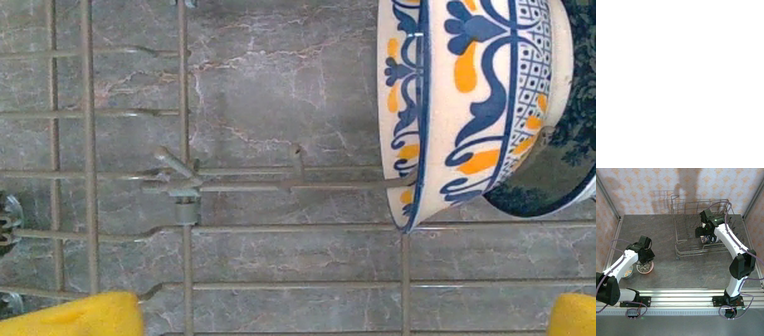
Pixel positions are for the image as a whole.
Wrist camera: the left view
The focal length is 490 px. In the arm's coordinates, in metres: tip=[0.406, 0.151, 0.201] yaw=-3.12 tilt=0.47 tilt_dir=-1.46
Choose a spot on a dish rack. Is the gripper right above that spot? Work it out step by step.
Dish rack: at (179, 23)
Where the gripper would land: (360, 200)
Error right in the image ≈ -0.101 m
Error up in the image ≈ 0.099 m
Image right, in the arm's axes = (cos(yaw), sin(yaw)) = (cos(-3.12), sin(-3.12)) = (-1.000, -0.022)
Image up, in the arm's axes = (-sin(yaw), cos(yaw)) = (0.022, -1.000)
Move = error right · image right + error up · image up = -0.101 · (-1.000, -0.022) + 0.099 · (0.022, -1.000) = (0.103, -0.097) m
New position = tip + move = (0.406, 0.151) + (0.103, -0.097) = (0.509, 0.054) m
Distance to move = √(0.103² + (-0.097)²) = 0.141 m
Lined up (within 0.02 m)? 0.141 ≥ 0.02, so no
